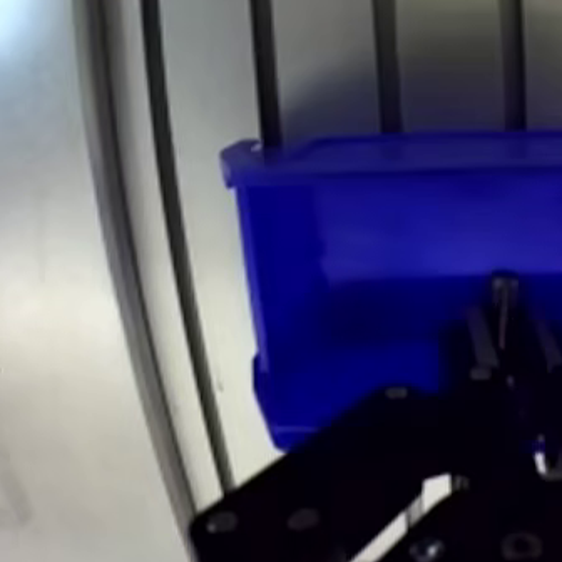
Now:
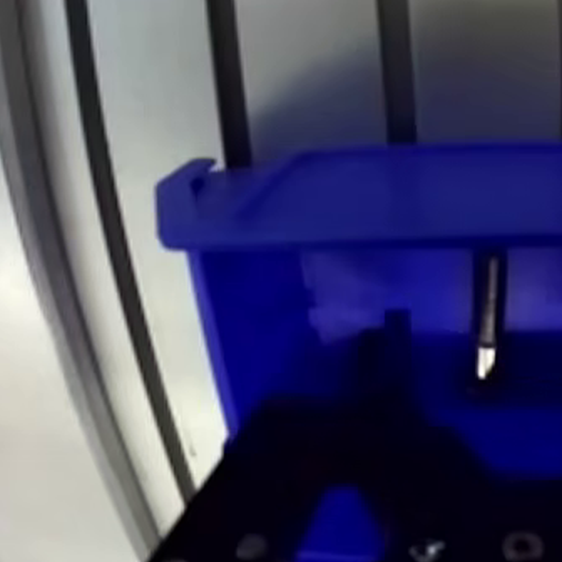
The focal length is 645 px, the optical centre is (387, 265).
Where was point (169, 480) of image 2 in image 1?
[198, 415]
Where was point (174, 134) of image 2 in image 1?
[224, 124]
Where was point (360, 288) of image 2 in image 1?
[360, 241]
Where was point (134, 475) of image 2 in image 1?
[167, 412]
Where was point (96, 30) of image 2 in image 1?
[167, 46]
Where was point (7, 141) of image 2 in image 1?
[91, 127]
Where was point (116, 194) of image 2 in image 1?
[174, 172]
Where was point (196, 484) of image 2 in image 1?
[221, 417]
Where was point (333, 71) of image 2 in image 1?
[343, 81]
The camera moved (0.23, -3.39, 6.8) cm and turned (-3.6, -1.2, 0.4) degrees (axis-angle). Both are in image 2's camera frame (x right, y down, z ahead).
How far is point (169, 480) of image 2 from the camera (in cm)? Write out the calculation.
Match in image 1: (198, 415)
Lens distortion: too large to triangulate
Estimated depth ~ 25.0 cm
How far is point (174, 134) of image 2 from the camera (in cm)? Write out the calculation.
Match in image 1: (224, 124)
Lens distortion: too large to triangulate
Estimated depth ~ 18.7 cm
